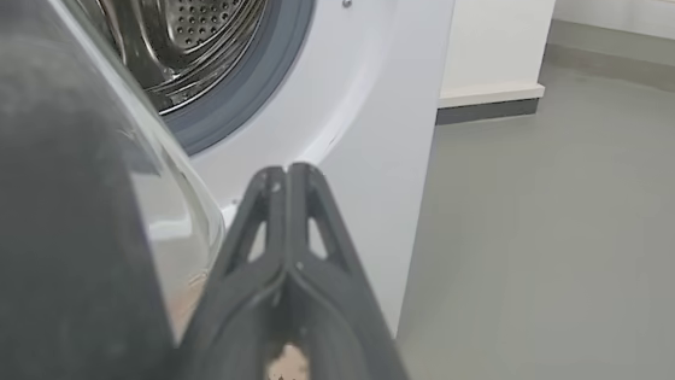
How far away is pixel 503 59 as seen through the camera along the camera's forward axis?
132.9 centimetres

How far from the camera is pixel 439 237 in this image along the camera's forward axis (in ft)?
3.289

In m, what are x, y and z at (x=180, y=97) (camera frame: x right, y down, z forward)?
(-0.151, -0.088, 0.554)

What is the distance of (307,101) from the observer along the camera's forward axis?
55.6cm

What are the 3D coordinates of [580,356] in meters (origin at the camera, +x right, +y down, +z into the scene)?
(0.315, 0.217, 0.807)

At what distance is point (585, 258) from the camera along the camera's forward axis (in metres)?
0.985

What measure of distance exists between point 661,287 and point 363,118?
2.073 ft

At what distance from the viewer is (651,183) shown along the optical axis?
119.1 cm

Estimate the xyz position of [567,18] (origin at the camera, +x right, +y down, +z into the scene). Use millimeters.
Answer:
(752, -564, 1964)

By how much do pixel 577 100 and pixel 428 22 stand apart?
111.8 cm

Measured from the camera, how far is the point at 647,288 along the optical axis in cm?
92.9

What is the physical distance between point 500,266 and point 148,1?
663 millimetres

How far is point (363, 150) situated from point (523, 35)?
888mm

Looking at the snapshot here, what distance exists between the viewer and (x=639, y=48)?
1853 millimetres

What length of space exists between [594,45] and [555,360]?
4.520 feet

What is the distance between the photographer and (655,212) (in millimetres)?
1109

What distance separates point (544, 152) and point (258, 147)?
87.8cm

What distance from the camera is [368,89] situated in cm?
55.3
